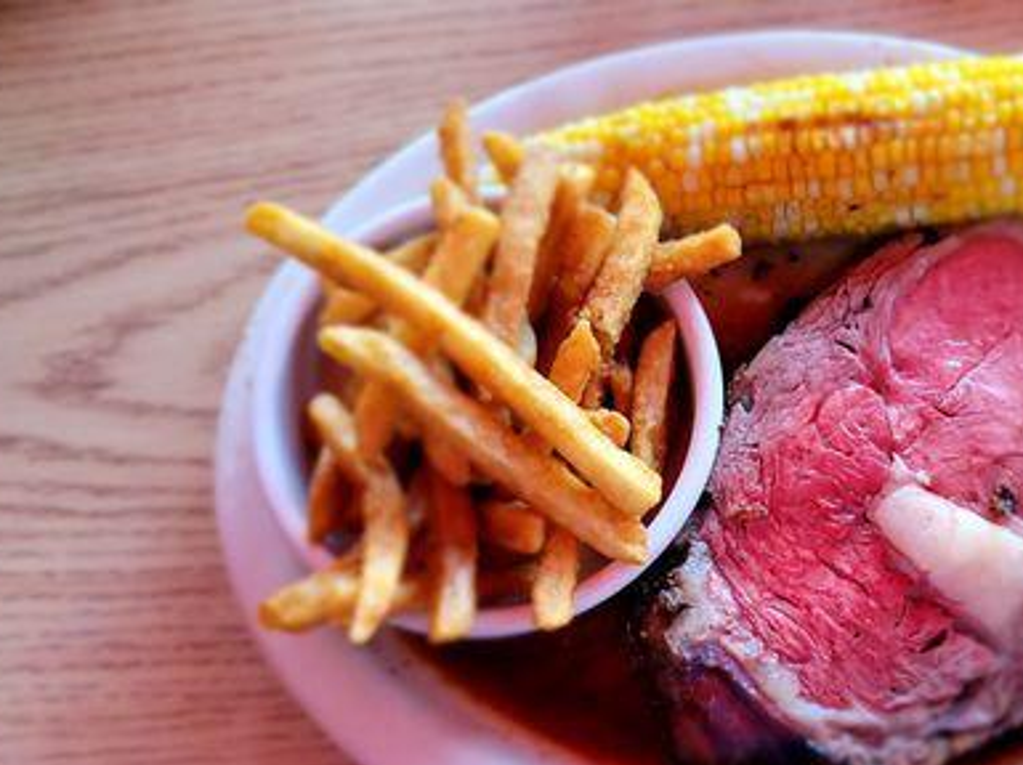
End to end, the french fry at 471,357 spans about 11 cm.
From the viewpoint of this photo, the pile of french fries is 50 cm away.
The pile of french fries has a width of 11 cm.
